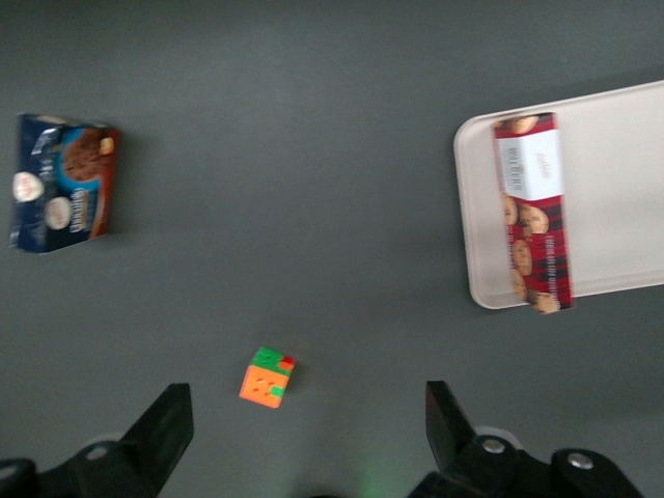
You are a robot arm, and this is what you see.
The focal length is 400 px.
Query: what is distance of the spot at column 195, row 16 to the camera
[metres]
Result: That's 0.498 metres.
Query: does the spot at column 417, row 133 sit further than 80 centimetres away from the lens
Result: No.
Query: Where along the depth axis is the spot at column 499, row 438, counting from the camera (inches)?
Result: Roughly 4.1 inches.
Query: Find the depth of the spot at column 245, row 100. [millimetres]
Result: Somewhere near 521 millimetres.
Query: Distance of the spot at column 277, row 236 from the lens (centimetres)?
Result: I'd estimate 56.8 centimetres.
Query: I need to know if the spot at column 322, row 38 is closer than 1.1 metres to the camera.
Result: Yes.
